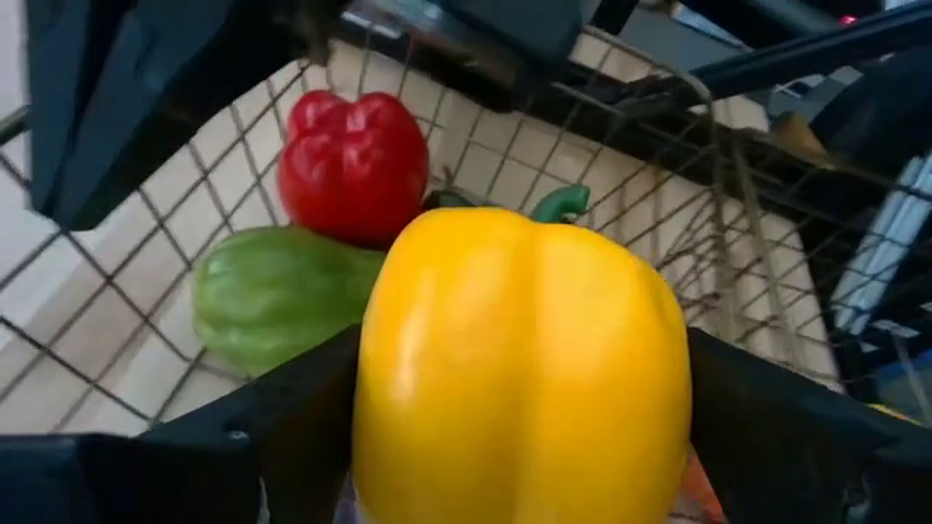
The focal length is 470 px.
1. Tell me the width of the red pepper at (353, 162) in the real world. (Unit: inches)
2.7
2. What's the z-distance of the yellow pepper at (522, 364) from the camera in inches?
3.4
3. Tell me the distance from the viewpoint to the green vegetable. (Unit: inches)
7.3
4. What's the depth to the red pepper at (353, 162) in inches?
8.3
